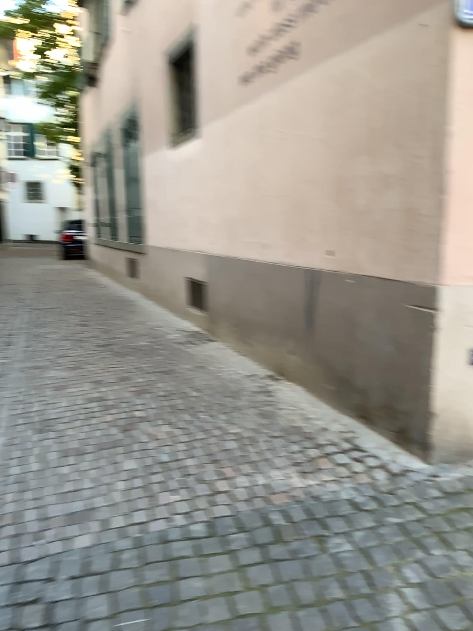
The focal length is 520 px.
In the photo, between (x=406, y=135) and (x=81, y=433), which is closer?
(x=406, y=135)

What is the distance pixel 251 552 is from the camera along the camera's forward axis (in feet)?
6.67

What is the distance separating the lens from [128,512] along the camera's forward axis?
2.34m

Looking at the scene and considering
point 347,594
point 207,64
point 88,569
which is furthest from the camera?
point 207,64

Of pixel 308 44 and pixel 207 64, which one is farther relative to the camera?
pixel 207 64

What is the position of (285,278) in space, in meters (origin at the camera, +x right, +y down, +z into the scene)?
(0.37, -0.22, 3.87)

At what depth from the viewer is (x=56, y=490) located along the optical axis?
2541 mm

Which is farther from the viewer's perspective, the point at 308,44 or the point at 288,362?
the point at 288,362

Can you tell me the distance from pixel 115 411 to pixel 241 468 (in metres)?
1.18

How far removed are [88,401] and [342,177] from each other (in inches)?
90.8

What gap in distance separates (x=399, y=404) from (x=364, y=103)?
1721 mm

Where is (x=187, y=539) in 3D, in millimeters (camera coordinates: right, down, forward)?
(-196, 940, 2127)

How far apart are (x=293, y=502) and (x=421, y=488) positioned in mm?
610

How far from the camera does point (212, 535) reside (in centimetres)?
216

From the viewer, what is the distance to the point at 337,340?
3.35m

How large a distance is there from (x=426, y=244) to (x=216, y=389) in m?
1.94

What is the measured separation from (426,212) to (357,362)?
3.36 ft

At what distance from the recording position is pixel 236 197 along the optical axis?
4422 millimetres

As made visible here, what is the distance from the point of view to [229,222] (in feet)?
15.0

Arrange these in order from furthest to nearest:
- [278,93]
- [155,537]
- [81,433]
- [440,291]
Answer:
[278,93] → [81,433] → [440,291] → [155,537]

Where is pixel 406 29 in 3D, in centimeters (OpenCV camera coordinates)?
(85, -138, 259)

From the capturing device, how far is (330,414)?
337 centimetres

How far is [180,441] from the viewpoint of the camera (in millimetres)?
3064
